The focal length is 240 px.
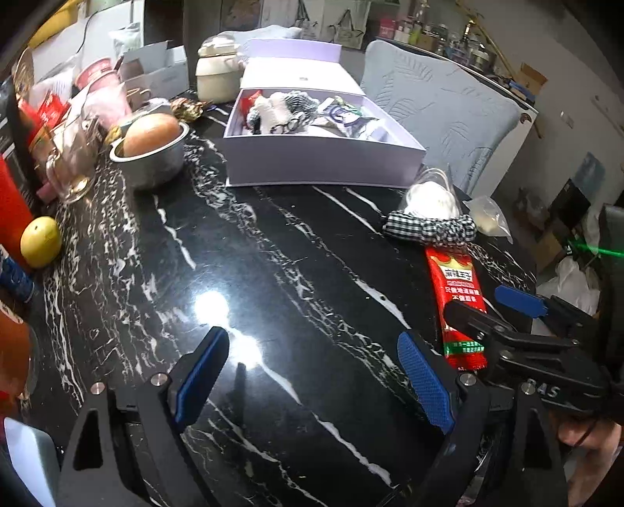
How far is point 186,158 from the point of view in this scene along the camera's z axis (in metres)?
0.267

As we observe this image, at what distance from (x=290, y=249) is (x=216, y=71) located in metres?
0.430

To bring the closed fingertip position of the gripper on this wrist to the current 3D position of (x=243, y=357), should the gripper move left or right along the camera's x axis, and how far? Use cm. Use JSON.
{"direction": "left", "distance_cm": 4.3}

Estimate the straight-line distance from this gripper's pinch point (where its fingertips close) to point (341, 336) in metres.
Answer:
0.038

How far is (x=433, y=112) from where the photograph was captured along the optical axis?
45.8 cm

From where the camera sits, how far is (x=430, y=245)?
20.8 centimetres

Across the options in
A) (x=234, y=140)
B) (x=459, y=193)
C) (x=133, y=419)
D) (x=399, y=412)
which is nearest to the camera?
(x=133, y=419)

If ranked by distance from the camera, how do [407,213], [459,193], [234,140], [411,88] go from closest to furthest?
[234,140]
[407,213]
[459,193]
[411,88]

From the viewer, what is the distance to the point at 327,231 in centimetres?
21.4

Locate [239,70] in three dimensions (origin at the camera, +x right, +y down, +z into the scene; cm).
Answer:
(-15.0, -40.2, 36.1)

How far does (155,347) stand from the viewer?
0.133 meters

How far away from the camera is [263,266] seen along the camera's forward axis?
18.3 centimetres

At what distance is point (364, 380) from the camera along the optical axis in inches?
5.56

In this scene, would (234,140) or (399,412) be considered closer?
(399,412)

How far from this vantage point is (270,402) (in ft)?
0.414

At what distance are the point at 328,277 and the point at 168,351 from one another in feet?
0.430

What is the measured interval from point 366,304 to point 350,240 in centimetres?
6.3

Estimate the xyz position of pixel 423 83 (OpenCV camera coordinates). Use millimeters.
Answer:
(294, -473, 444)

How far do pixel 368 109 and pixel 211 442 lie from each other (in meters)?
0.478

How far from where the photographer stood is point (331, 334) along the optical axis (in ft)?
0.519

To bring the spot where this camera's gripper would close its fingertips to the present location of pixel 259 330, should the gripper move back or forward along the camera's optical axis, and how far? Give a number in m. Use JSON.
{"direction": "forward", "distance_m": 0.023}

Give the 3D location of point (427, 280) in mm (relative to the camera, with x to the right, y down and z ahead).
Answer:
(104, 15, 195)

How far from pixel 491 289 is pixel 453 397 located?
200 millimetres

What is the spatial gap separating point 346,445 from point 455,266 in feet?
0.588

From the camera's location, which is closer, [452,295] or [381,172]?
[452,295]

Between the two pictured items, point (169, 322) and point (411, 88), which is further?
point (411, 88)

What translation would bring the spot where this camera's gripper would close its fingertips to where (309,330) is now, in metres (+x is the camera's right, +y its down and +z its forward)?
(-0.001, 0.010, 0.027)
